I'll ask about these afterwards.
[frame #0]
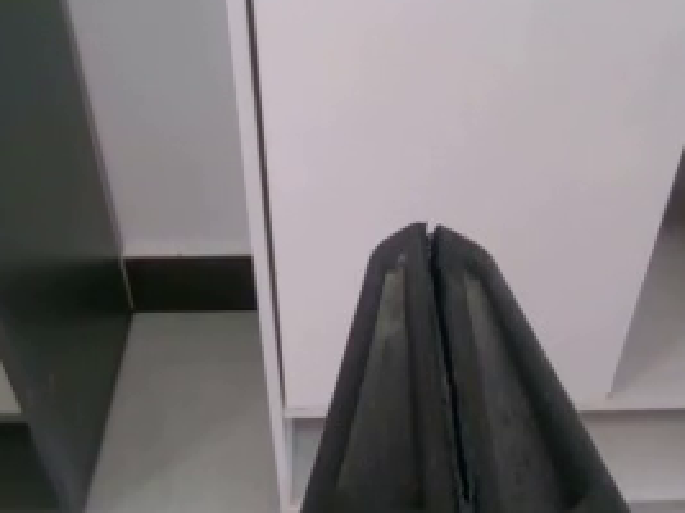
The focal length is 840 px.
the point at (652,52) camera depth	444 mm
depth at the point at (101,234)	785 mm
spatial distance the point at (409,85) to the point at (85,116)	391 mm
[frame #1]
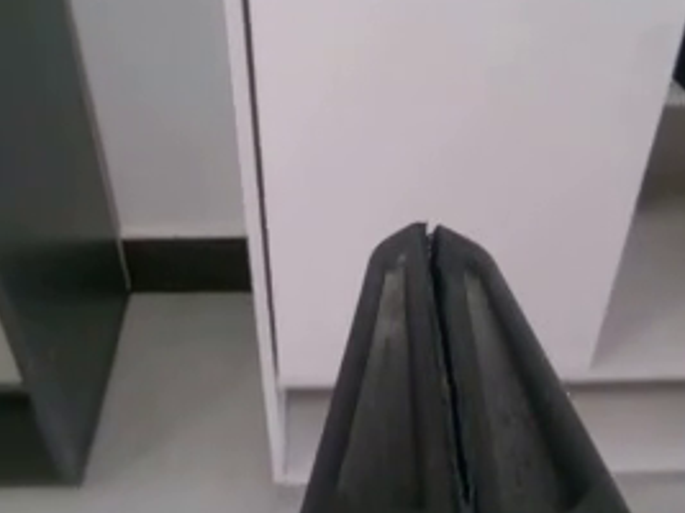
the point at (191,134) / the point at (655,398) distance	504 mm
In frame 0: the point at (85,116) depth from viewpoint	740 mm
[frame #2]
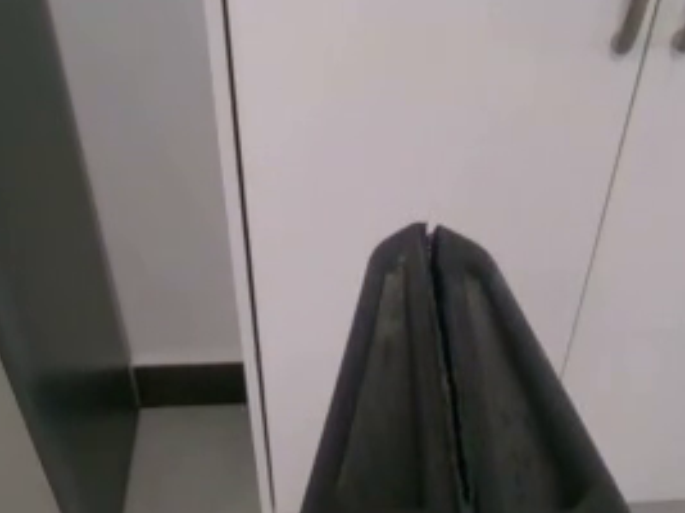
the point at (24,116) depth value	658 mm
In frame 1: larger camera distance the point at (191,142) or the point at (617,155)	the point at (191,142)
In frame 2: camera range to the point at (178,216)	904 mm
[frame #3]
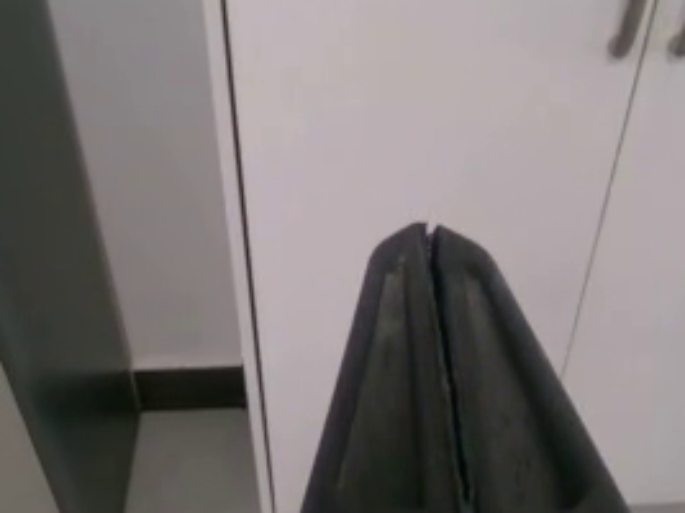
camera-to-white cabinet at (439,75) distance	491 mm
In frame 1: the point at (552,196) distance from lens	541 mm
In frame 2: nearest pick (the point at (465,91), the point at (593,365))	the point at (465,91)
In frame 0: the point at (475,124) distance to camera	466 mm
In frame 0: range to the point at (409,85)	447 mm
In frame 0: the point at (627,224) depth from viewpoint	520 mm
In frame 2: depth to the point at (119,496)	931 mm
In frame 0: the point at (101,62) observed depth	733 mm
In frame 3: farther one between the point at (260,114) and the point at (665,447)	the point at (665,447)
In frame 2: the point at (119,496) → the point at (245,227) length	512 mm
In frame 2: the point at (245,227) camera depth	547 mm
